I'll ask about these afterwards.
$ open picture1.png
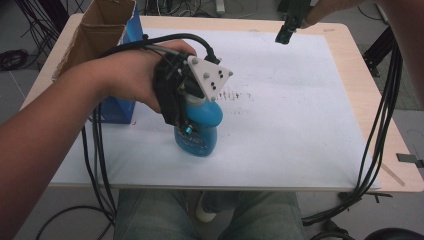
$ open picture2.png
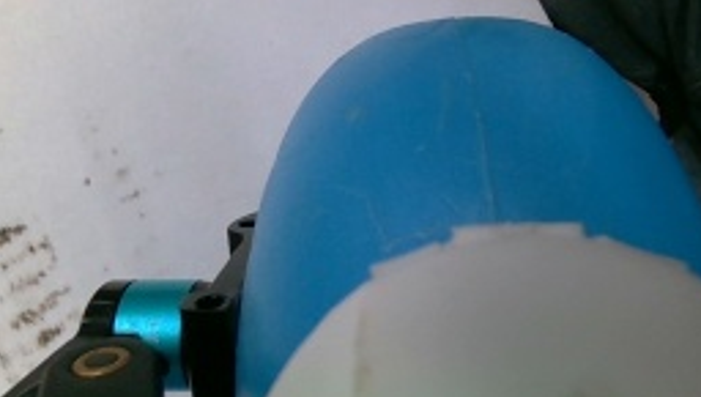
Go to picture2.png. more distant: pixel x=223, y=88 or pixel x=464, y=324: pixel x=223, y=88
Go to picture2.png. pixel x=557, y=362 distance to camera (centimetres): 6.1
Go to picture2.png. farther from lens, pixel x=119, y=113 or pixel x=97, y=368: pixel x=119, y=113
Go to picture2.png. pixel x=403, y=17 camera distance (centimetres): 24.9
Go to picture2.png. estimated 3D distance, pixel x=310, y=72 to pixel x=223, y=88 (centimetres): 3.7
